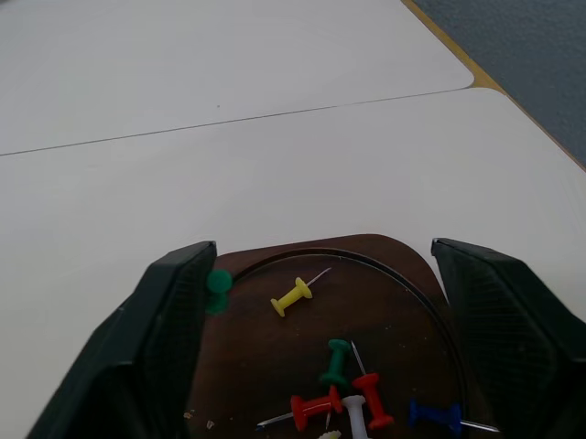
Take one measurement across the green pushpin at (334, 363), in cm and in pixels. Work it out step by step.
Actual span ≈ 1.7 cm
Edge pixels: (334, 385), (336, 339)
Span in the image = √((336 − 334)² + (385 − 339)²) = 46 px
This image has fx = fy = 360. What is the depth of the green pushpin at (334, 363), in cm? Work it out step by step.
Distance = focal length × actual span / span in the image = 360 × 1.7 / 46 = 13.3 cm
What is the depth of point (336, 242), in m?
0.175
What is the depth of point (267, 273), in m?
0.164
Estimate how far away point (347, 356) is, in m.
0.139
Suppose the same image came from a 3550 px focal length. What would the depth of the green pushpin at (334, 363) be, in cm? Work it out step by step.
Distance = focal length × actual span / span in the image = 3550 × 1.7 / 46 = 131.2 cm
